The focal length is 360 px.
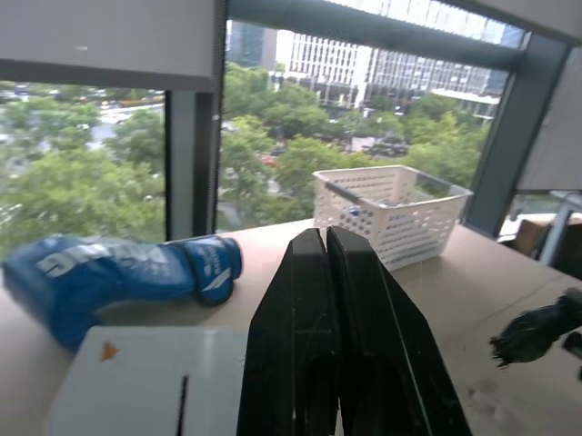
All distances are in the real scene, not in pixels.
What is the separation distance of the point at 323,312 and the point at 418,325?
1.7 centimetres

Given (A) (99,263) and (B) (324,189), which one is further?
(B) (324,189)

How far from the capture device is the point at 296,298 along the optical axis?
0.222 feet

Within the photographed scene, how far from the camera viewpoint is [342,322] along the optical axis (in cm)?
6.6

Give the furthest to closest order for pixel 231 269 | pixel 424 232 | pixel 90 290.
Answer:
pixel 424 232
pixel 231 269
pixel 90 290

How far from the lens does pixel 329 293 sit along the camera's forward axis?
7.0 centimetres

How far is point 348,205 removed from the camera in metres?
0.539

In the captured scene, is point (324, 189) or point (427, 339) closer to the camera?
point (427, 339)

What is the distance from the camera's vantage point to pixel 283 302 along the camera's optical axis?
0.222ft

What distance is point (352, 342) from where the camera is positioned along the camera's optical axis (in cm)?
6.1

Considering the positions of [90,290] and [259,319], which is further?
[90,290]

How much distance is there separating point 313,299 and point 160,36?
569mm

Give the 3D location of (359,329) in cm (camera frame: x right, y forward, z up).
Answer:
(1.2, 6.1, -1.9)

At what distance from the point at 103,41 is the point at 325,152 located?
2.123 ft

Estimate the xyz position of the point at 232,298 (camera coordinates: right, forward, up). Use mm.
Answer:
(-71, 429, -95)

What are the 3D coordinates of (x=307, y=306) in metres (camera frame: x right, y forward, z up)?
(0.003, 0.066, -0.016)

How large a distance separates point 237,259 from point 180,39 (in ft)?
1.173

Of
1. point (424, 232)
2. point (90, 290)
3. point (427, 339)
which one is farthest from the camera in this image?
point (424, 232)

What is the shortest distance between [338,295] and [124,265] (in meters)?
0.304

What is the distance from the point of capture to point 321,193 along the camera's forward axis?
1.973ft

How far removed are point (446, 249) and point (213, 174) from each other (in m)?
0.448

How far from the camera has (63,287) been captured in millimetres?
291

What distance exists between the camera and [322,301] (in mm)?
67
